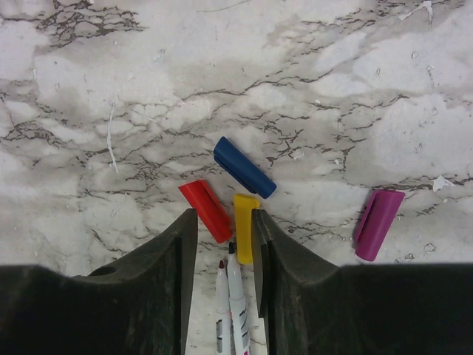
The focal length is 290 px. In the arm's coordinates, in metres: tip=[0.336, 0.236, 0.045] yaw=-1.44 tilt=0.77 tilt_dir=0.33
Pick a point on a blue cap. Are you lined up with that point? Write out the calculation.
Blue cap: pixel (227, 155)
Spot straight below the gripper: (232, 205)
Offset right in the picture ≈ -0.002 m
Offset up in the picture ≈ 0.030 m
Picture right, in the arm's axes = (cos(yaw), sin(yaw)) = (cos(-1.44), sin(-1.44)) = (0.130, -0.991)
Picture up, in the arm's axes = (-sin(yaw), cos(yaw)) = (0.991, 0.130)
Move = offset right · picture right + offset up · picture up = -0.002 · (0.130, -0.991) + 0.030 · (0.991, 0.130) = (0.029, 0.006) m
New position = tip + move = (0.336, 0.236) + (0.029, 0.006) = (0.365, 0.242) m
Distance to move = √(0.029² + 0.006²) = 0.030 m
Lined up (within 0.02 m)? 0.030 ≥ 0.02, so no
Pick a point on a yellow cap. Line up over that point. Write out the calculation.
Yellow cap: pixel (244, 203)
Spot straight below the gripper: (232, 205)
Offset right in the picture ≈ 0.006 m
Offset up in the picture ≈ 0.002 m
Picture right, in the arm's axes = (cos(yaw), sin(yaw)) = (cos(-1.44), sin(-1.44)) = (0.130, -0.991)
Picture up, in the arm's axes = (-sin(yaw), cos(yaw)) = (0.991, 0.130)
Move = offset right · picture right + offset up · picture up = 0.006 · (0.130, -0.991) + 0.002 · (0.991, 0.130) = (0.003, -0.006) m
New position = tip + move = (0.336, 0.236) + (0.003, -0.006) = (0.339, 0.230) m
Distance to move = √(0.003² + (-0.006)²) = 0.007 m
Lined up already (within 0.02 m)? 0.007 < 0.02, so yes
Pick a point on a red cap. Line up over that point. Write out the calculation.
Red cap: pixel (197, 192)
Spot straight below the gripper: (232, 205)
Offset right in the picture ≈ -0.020 m
Offset up in the picture ≈ 0.008 m
Picture right, in the arm's axes = (cos(yaw), sin(yaw)) = (cos(-1.44), sin(-1.44)) = (0.130, -0.991)
Picture up, in the arm's axes = (-sin(yaw), cos(yaw)) = (0.991, 0.130)
Move = offset right · picture right + offset up · picture up = -0.020 · (0.130, -0.991) + 0.008 · (0.991, 0.130) = (0.005, 0.021) m
New position = tip + move = (0.336, 0.236) + (0.005, 0.021) = (0.341, 0.257) m
Distance to move = √(0.005² + 0.021²) = 0.022 m
Lined up already (within 0.02 m)? 0.022 ≥ 0.02, so no
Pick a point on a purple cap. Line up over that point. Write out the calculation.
Purple cap: pixel (385, 203)
Spot straight below the gripper: (232, 205)
Offset right in the picture ≈ 0.082 m
Offset up in the picture ≈ 0.004 m
Picture right, in the arm's axes = (cos(yaw), sin(yaw)) = (cos(-1.44), sin(-1.44)) = (0.130, -0.991)
Picture up, in the arm's axes = (-sin(yaw), cos(yaw)) = (0.991, 0.130)
Move = offset right · picture right + offset up · picture up = 0.082 · (0.130, -0.991) + 0.004 · (0.991, 0.130) = (0.015, -0.081) m
New position = tip + move = (0.336, 0.236) + (0.015, -0.081) = (0.351, 0.155) m
Distance to move = √(0.015² + (-0.081)²) = 0.082 m
Lined up already (within 0.02 m)? 0.082 ≥ 0.02, so no
